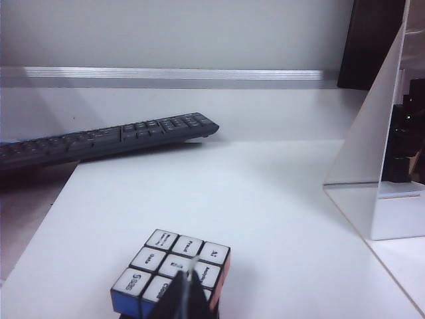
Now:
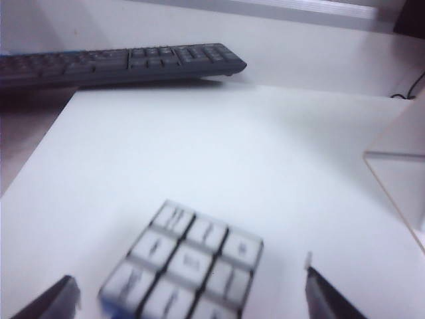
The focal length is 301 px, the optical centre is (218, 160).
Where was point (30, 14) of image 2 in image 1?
[35, 107]
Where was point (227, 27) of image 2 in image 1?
[201, 99]
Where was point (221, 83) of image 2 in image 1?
[201, 144]
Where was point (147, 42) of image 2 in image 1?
[136, 119]
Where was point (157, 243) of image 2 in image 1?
[150, 256]
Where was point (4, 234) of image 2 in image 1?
[29, 277]
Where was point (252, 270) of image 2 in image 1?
[222, 265]
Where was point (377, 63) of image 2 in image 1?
[331, 113]
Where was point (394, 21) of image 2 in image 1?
[337, 78]
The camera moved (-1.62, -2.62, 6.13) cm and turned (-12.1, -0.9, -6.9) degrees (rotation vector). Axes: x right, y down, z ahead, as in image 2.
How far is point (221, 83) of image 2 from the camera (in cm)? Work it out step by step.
Same point in image 1: (201, 144)
Lens distortion: small
Without the rotation = (201, 144) rotated by (12.1, 0.9, 6.9) degrees = (211, 77)
Disparity in x = 211 - 221 = -10 px
Pixels from centre = 211 - 218 = -7 px
Depth = (focal length * move right - pixels from centre * move ahead) / disparity = (301 * (-1.62) - (-7) * 6.13) / (-10) = (-487.62 - (-42.91)) / (-10) = -444.71 / (-10) = 44.5 cm
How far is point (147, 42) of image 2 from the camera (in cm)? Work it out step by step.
Same point in image 1: (136, 119)
Lens distortion: small
Without the rotation = (136, 119) rotated by (12.1, 0.9, 6.9) degrees = (146, 42)
Disparity in x = 146 - 147 = -1 px, too small to triangulate
Depth: about 51.5 cm
